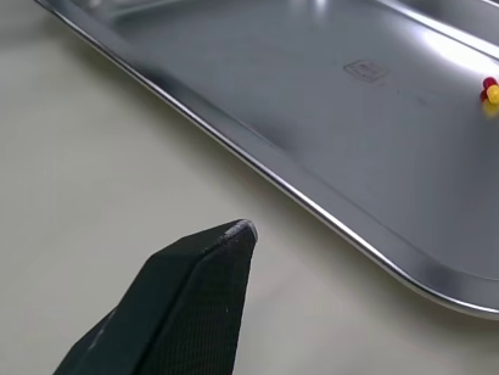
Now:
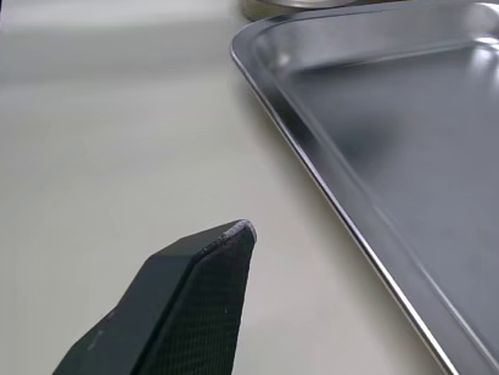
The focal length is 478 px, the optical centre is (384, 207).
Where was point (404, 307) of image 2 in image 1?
[267, 170]
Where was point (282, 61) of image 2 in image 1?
[95, 2]
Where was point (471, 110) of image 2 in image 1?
[297, 28]
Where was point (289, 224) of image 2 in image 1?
[145, 143]
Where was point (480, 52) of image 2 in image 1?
out of view
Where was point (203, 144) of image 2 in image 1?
[30, 90]
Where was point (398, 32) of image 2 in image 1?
out of view
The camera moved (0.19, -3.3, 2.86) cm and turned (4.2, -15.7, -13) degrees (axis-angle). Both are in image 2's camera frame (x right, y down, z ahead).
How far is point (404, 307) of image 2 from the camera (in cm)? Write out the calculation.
In image 1: (267, 170)
Lens distortion: small
Without the rotation = (267, 170) rotated by (-4.2, 15.7, 13) degrees = (406, 196)
Disparity in y = 196 - 307 = -111 px
Pixels from centre = 196 - 207 = -11 px
Depth = (focal length * move down - pixels from centre * move ahead) / disparity = (478 * (-3.3) - (-11) * 2.86) / (-111) = (-1577.4 - (-31.46)) / (-111) = -1545.94 / (-111) = 13.9 cm
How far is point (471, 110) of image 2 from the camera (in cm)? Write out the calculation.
In image 1: (297, 28)
Lens distortion: small
Without the rotation = (297, 28) rotated by (-4.2, 15.7, 13) degrees = (466, 67)
Disparity in y = 67 - 110 = -43 px
Pixels from centre = 67 - 207 = -140 px
Depth = (focal length * move down - pixels from centre * move ahead) / disparity = (478 * (-3.3) - (-140) * 2.86) / (-43) = (-1577.4 - (-400.4)) / (-43) = -1177 / (-43) = 27.4 cm
